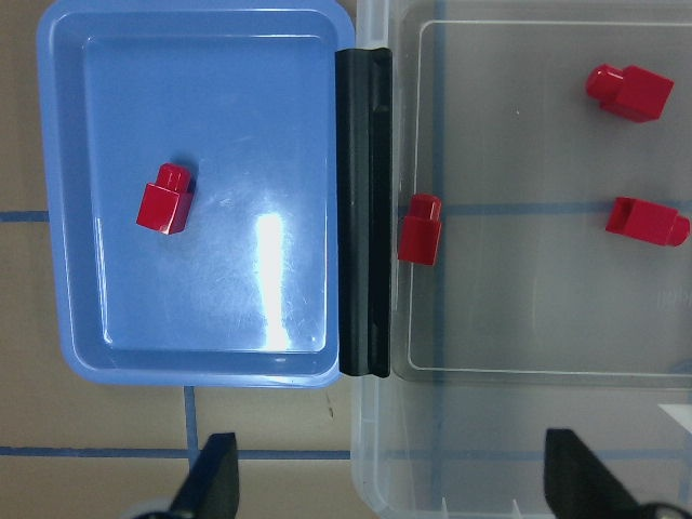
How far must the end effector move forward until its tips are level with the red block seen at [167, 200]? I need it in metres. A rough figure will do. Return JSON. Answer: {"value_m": 0.27}
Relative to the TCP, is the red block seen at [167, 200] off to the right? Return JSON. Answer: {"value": false}
